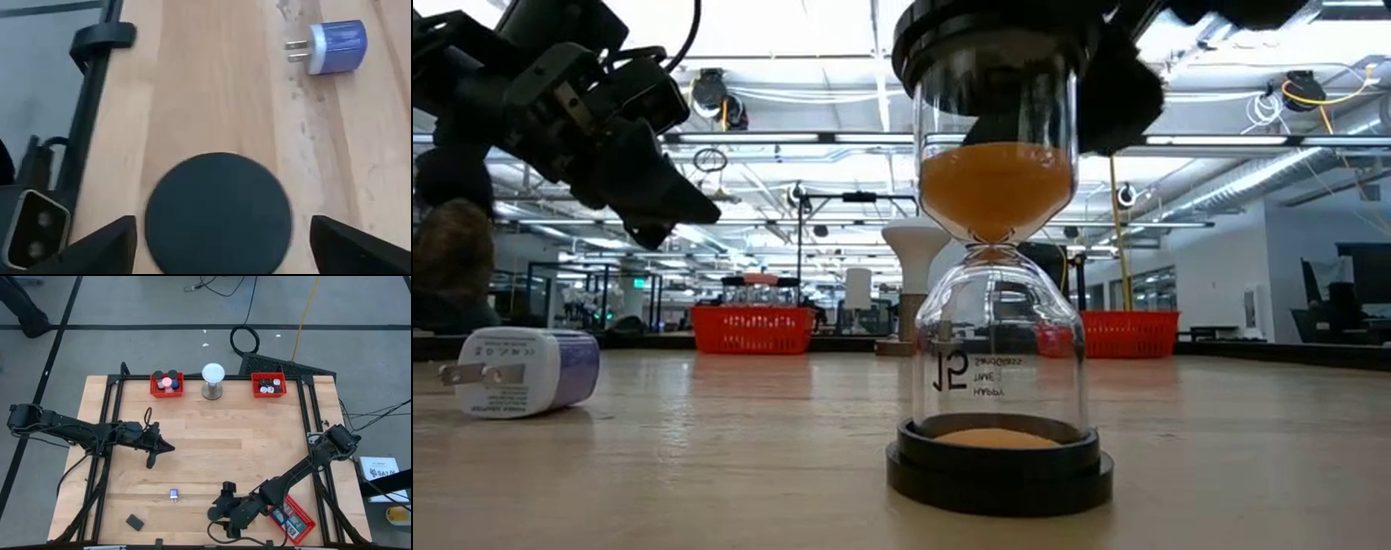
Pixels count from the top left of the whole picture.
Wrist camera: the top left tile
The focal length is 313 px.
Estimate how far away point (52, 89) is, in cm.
135.9
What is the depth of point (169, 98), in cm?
24.1
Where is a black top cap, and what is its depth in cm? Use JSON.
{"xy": [218, 226], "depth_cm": 9.1}
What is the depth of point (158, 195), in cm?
9.6
